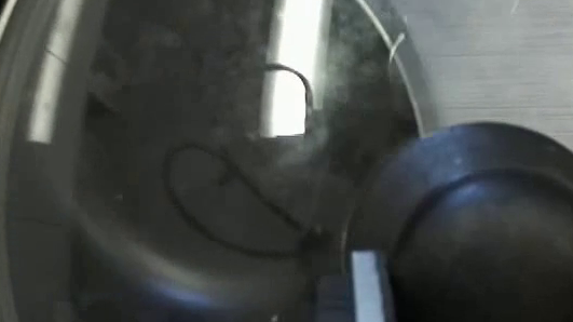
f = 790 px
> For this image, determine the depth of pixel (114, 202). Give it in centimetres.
22
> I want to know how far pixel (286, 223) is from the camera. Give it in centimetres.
21
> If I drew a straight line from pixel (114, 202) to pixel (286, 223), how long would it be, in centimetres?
5
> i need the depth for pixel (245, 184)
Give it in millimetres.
213
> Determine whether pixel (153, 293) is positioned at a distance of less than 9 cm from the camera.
No
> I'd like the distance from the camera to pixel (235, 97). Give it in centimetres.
21
